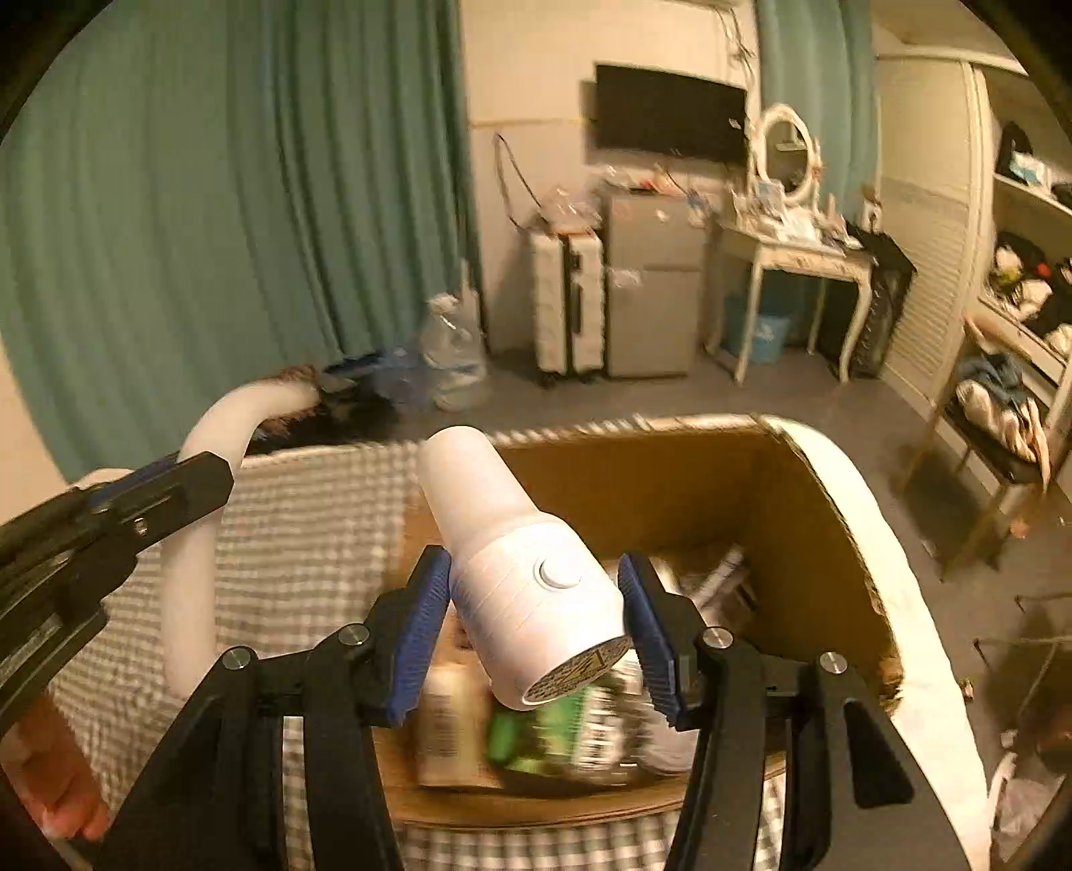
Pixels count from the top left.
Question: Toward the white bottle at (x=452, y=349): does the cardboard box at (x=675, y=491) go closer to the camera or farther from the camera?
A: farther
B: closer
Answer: A

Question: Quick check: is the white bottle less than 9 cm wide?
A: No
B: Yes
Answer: A

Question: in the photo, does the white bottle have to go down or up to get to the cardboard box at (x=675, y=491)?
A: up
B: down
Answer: B

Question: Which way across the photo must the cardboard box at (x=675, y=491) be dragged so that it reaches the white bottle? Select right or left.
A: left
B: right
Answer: A

